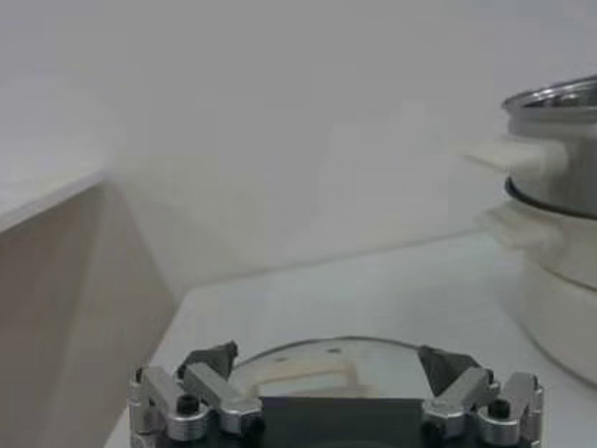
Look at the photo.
the point at (267, 148) camera distance = 66 cm
the point at (490, 7) z distance from camera = 60 cm
farther from viewpoint the point at (389, 270) vs the point at (576, 231) = the point at (389, 270)
camera range to the point at (220, 256) = 72 cm
estimated depth of the point at (537, 366) = 39 cm
